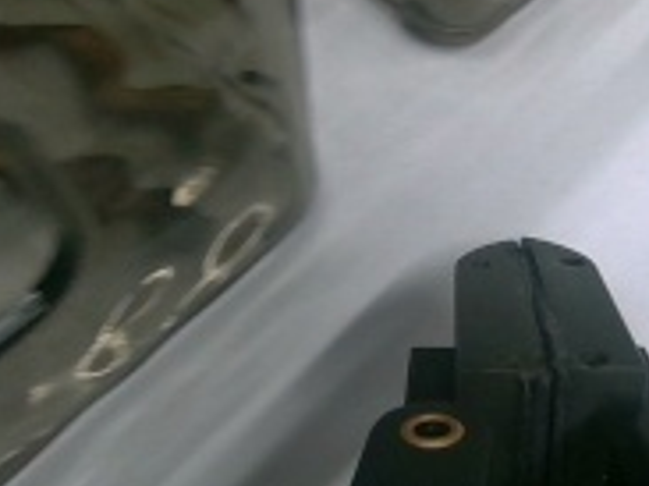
**Question:** Which is the far one, the point at x=452, y=136 or the point at x=455, y=349?
**Answer:** The point at x=452, y=136.

**Question:** Find the real distance, not the image one, between the point at x=434, y=306 and the point at x=452, y=136.
**Answer:** 0.029 m.

**Question:** Which one's further back, the point at x=232, y=423 or the point at x=633, y=356?
**Answer:** The point at x=232, y=423.

**Question:** i need the depth for the point at x=434, y=306
**Answer:** 0.113 m.

**Question:** The point at x=391, y=289 and the point at x=633, y=356: distance?
**Answer:** 0.047 m.

